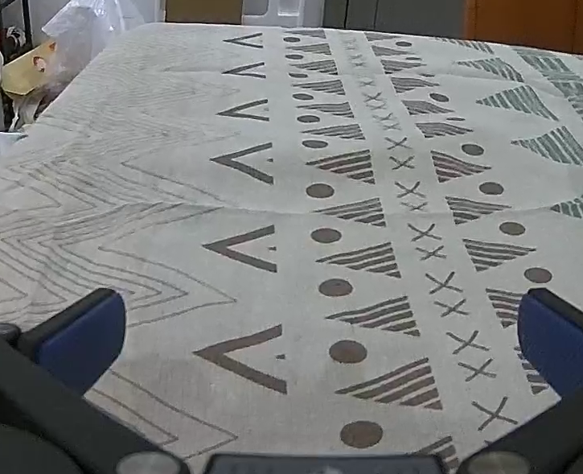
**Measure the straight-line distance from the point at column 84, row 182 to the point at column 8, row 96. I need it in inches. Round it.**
Roughly 58 inches

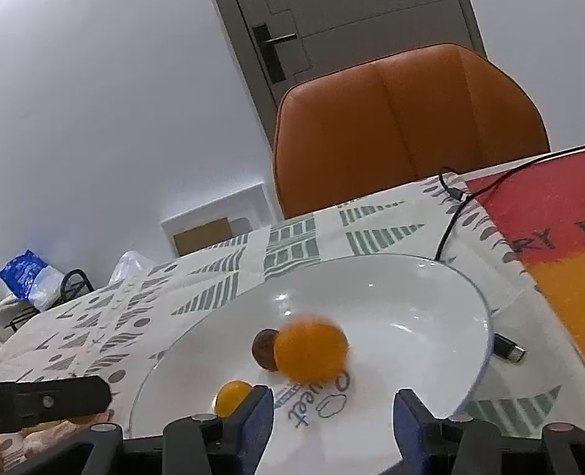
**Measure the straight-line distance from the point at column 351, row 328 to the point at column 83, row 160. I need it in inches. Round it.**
Roughly 71 inches

